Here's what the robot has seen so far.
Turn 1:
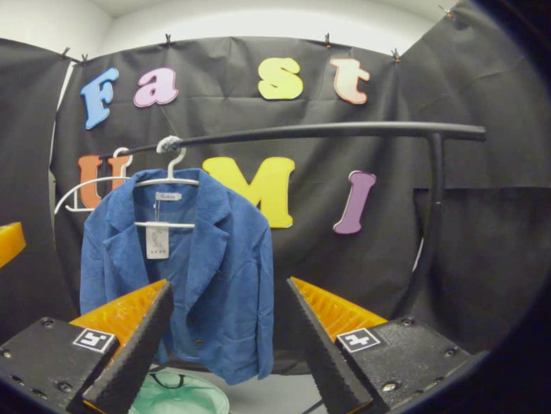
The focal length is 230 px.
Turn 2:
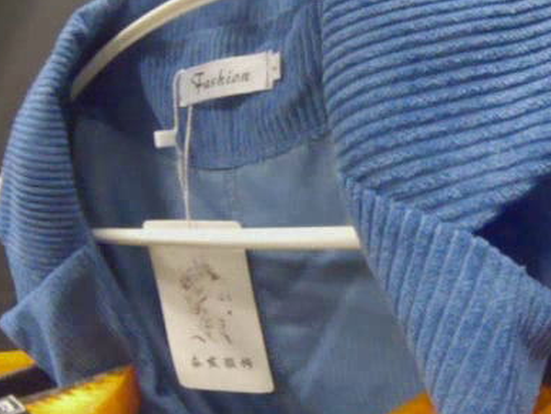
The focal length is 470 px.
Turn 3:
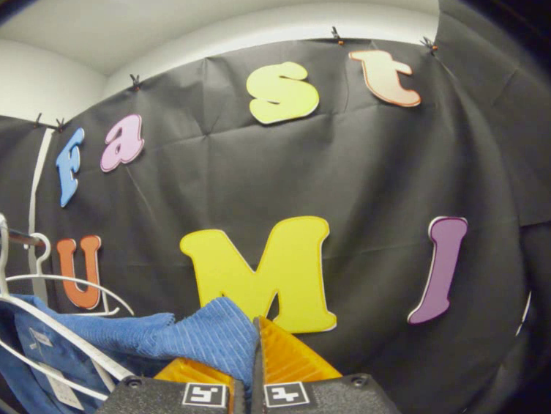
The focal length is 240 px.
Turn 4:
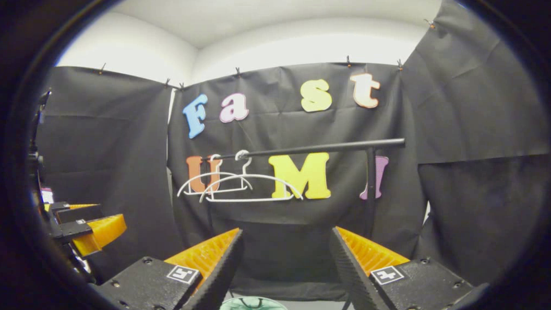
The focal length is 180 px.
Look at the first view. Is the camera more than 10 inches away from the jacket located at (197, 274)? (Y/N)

Y

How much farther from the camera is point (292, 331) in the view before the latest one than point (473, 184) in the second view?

14.2 inches

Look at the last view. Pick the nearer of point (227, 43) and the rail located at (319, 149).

the rail located at (319, 149)

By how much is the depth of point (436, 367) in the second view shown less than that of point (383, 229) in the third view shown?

15.1 inches

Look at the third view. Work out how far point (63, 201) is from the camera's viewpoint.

approx. 26.0 inches

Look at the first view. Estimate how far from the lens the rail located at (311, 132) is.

approx. 10.3 inches

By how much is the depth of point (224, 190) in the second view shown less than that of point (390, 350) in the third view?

8.6 inches

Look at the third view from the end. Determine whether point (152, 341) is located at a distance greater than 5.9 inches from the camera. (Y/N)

Y

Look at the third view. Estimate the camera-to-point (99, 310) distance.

approx. 21.4 inches

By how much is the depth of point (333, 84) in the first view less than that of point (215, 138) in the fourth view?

12.0 inches

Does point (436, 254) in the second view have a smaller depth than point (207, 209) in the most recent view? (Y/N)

Y

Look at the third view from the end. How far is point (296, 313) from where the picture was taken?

approx. 7.4 inches

